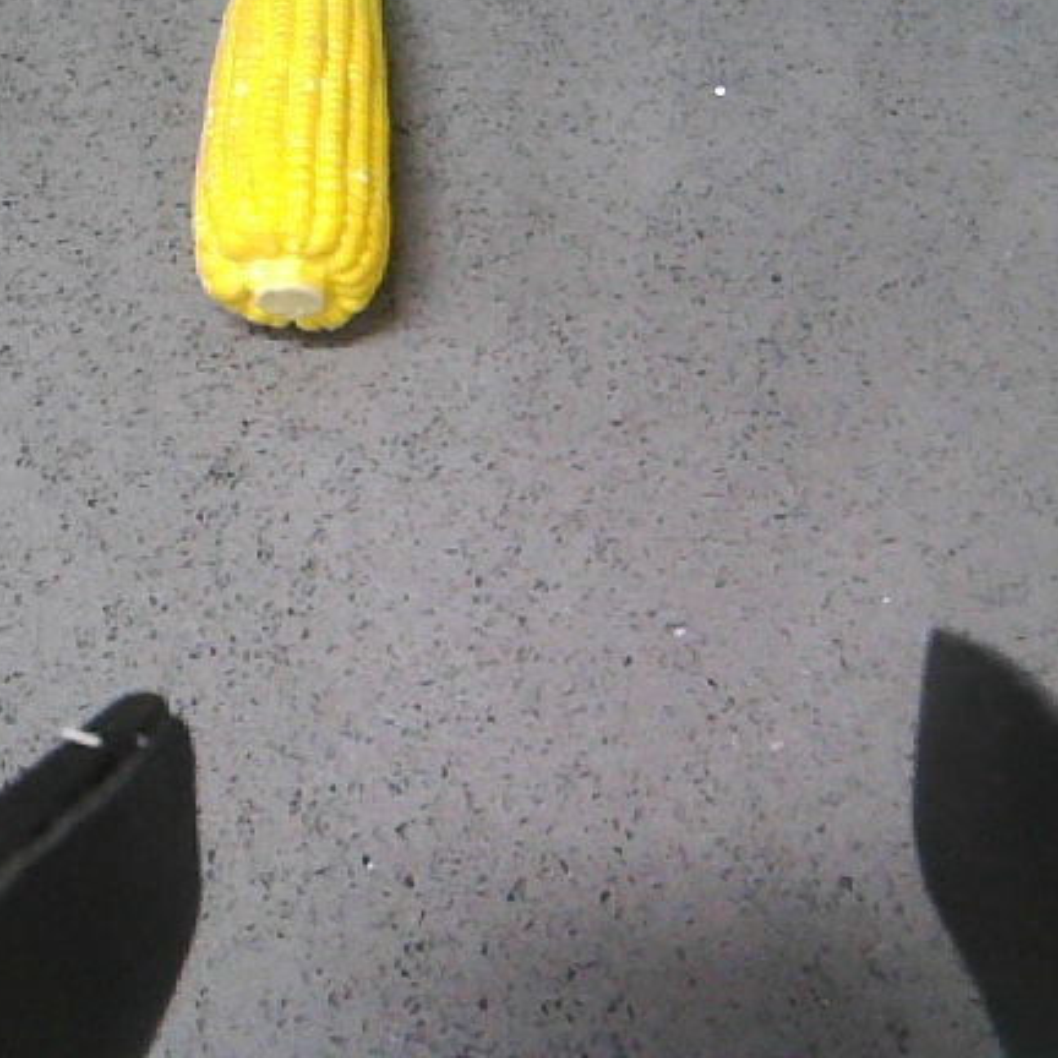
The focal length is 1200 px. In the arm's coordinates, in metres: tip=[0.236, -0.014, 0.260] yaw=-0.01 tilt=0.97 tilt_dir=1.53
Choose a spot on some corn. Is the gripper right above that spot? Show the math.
Corn: at (295, 140)
Spot straight below the gripper: (537, 1045)
Error right in the image ≈ -0.063 m
Error up in the image ≈ 0.204 m
Image right, in the arm's axes = (cos(yaw), sin(yaw)) = (cos(-0.01), sin(-0.01)) = (1.000, -0.010)
Image up, in the arm's axes = (-sin(yaw), cos(yaw)) = (0.010, 1.000)
Move = error right * image right + error up * image up = -0.063 * (1.000, -0.010) + 0.204 * (0.010, 1.000) = (-0.061, 0.205) m
Target = tip + move = (0.236, -0.014) + (-0.061, 0.205) = (0.175, 0.191) m
Length of the move = sqrt((-0.061)^2 + 0.205^2) = 0.214 m
Lined up (within 0.02 m)? 0.214 >= 0.02, so no
